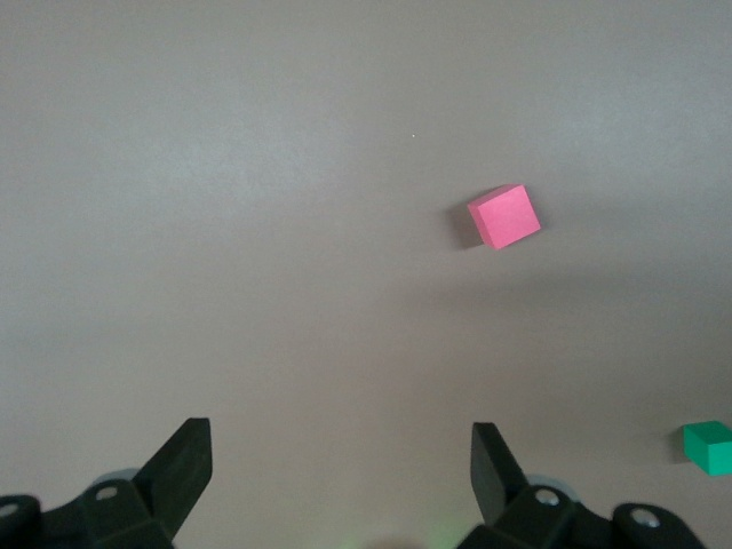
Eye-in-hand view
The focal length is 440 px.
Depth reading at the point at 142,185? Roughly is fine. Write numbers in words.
Five hundred eighty-nine millimetres
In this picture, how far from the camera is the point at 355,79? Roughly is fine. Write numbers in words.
Five hundred fifty-seven millimetres
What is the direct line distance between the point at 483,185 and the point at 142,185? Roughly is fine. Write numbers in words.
Four hundred fifty-three millimetres
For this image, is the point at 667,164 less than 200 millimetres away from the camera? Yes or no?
No
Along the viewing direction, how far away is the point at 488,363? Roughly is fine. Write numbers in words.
Six hundred thirty-two millimetres
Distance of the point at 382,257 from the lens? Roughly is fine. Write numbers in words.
Six hundred three millimetres
